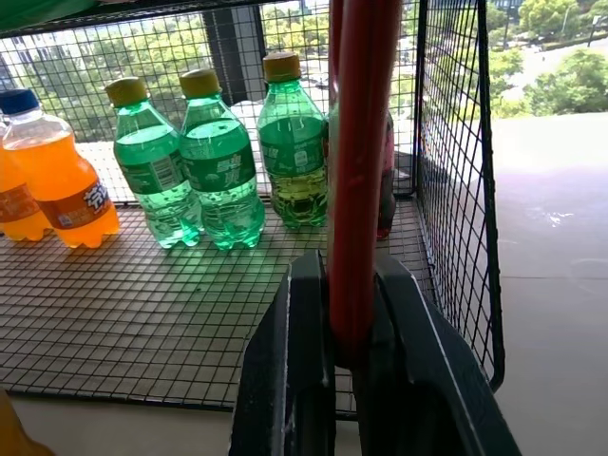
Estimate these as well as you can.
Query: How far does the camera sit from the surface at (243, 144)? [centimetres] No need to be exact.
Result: 31
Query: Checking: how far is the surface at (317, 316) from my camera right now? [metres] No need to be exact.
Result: 0.07
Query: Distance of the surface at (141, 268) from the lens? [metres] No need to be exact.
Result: 0.34
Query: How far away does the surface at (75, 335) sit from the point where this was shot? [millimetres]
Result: 270
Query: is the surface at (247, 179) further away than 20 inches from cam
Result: Nope.
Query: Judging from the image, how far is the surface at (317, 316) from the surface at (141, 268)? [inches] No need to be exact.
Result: 12
